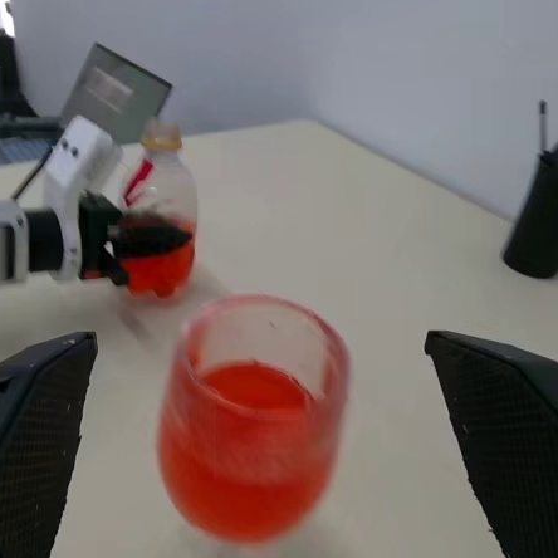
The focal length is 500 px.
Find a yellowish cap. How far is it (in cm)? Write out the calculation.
Location: (162, 136)
Edge pixels: (144, 133), (180, 137)
Size in pixels = sqrt((180 - 144)^2 + (137 - 133)^2) = 36 px
Real size: about 2.9 cm
Depth = focal length * real size / size in pixels = 500 * 2.9 / 36 = 40.3 cm
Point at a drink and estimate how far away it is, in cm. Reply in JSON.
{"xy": [246, 486], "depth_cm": 16.6}
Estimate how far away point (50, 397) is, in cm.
7.9
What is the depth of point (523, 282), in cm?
53.5
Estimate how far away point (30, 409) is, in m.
0.071
